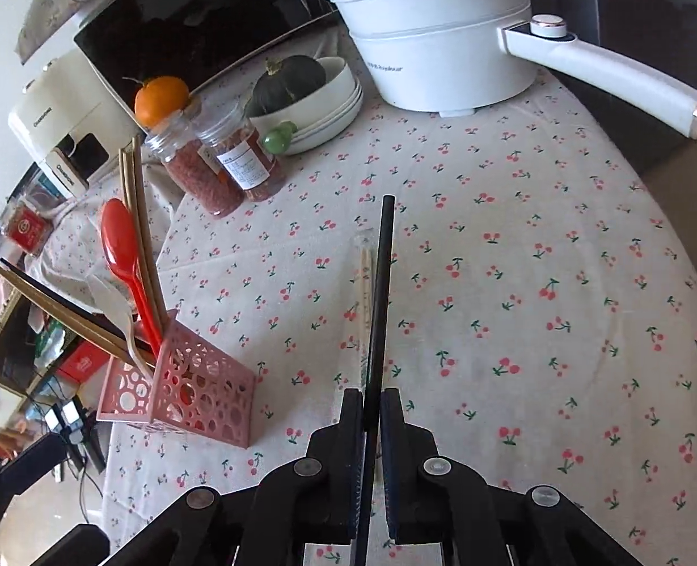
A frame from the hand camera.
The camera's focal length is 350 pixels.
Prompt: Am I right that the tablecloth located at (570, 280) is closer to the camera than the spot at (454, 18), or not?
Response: Yes

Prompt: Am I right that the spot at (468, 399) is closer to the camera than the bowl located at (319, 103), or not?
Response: Yes

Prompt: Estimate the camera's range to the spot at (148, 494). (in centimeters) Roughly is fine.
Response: 25 cm

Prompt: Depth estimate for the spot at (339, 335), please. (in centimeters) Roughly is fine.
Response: 27 cm

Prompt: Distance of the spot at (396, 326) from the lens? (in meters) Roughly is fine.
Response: 0.25 m

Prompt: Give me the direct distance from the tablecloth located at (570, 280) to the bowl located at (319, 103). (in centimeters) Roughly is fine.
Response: 33 cm

